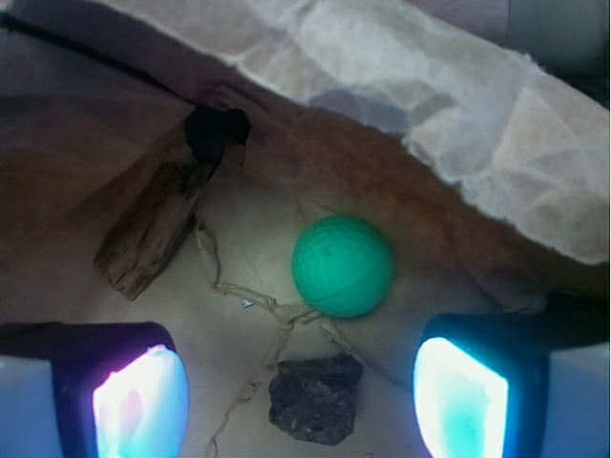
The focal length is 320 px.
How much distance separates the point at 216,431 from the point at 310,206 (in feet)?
0.35

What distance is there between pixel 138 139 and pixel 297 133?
0.06 m

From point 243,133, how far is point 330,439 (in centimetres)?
12.7

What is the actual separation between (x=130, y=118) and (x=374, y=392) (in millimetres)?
138

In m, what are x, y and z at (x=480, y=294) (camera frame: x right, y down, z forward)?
(0.087, 0.028, 0.141)

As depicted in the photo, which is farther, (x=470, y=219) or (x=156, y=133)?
(x=470, y=219)

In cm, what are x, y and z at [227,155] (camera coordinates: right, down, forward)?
(-2.9, -3.7, 14.7)

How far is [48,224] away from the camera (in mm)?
102

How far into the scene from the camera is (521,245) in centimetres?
11.2

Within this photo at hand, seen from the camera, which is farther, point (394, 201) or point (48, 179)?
point (394, 201)

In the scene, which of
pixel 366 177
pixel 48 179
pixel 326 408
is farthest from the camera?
pixel 366 177

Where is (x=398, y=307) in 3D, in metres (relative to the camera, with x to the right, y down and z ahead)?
(0.049, 0.033, 0.141)

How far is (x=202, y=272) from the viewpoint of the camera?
145mm

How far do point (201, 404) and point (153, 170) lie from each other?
10.3 cm

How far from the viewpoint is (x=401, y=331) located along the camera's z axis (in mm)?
138

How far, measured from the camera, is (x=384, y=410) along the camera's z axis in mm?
132

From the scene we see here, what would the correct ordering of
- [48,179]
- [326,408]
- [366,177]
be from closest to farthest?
[48,179] < [326,408] < [366,177]

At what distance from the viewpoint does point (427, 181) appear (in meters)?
0.12

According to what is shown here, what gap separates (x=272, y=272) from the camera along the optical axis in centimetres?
14.5

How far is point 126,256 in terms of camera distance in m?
0.13

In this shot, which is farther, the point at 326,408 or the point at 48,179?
the point at 326,408

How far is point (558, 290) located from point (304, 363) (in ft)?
0.33

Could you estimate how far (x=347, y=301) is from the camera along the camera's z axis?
4.75 inches
